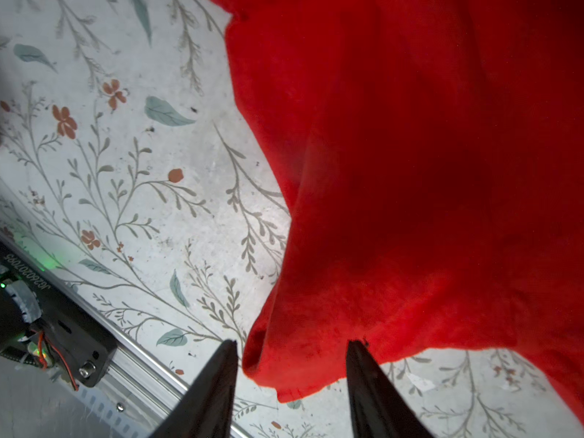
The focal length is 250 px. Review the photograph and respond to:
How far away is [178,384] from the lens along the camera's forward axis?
21.3 centimetres

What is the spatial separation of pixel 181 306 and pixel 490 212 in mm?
193

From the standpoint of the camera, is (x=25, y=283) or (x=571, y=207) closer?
(x=571, y=207)

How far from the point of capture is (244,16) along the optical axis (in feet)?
0.352

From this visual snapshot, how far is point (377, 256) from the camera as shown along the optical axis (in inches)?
4.59

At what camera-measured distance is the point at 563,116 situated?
89 mm

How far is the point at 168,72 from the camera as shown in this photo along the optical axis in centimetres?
12.8

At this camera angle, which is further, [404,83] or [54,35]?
[54,35]

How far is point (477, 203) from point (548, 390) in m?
0.107

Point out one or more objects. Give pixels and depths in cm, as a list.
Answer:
- black base plate (68, 317): 20.9 cm

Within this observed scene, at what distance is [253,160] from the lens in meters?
0.131

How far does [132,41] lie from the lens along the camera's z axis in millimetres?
127

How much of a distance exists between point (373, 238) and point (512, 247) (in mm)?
61

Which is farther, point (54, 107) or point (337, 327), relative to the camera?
point (54, 107)

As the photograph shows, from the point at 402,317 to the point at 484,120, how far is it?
9.1 centimetres

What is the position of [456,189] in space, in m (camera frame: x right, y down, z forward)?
(0.071, -0.012, 0.106)

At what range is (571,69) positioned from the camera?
8.4 centimetres

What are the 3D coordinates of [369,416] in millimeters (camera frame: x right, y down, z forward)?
(24, 57, 76)
